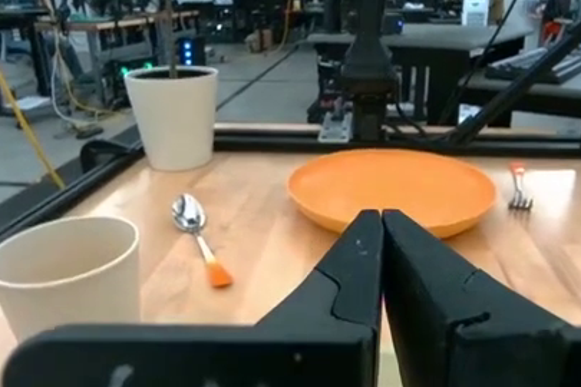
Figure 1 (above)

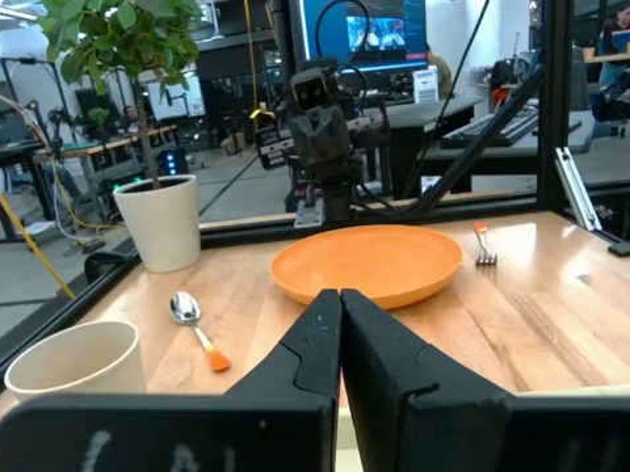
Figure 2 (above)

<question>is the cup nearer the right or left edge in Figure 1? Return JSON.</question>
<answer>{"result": "left"}</answer>
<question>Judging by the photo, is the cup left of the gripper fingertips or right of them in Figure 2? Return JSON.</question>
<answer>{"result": "left"}</answer>
